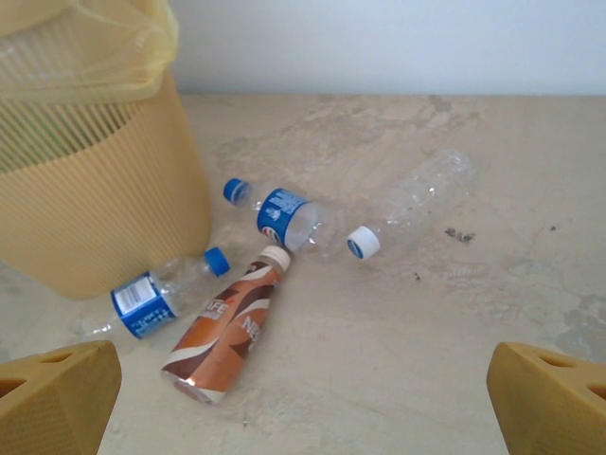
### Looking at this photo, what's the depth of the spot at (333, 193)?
Close to 47.8 cm.

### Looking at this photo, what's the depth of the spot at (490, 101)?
Close to 55.1 cm.

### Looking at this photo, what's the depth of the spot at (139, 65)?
Close to 25.5 cm.

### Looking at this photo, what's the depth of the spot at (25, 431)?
Close to 6.5 cm.

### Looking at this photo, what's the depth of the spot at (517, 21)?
Close to 48.5 cm.

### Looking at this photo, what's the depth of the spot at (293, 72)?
Close to 61.5 cm.

